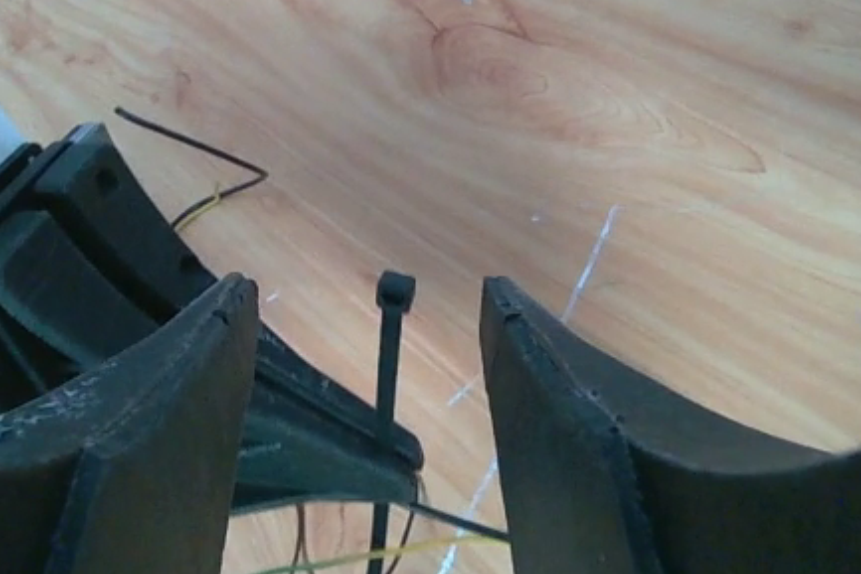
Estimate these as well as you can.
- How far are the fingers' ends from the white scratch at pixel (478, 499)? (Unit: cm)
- roughly 16.0 cm
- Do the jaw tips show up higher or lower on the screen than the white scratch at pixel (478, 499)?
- higher
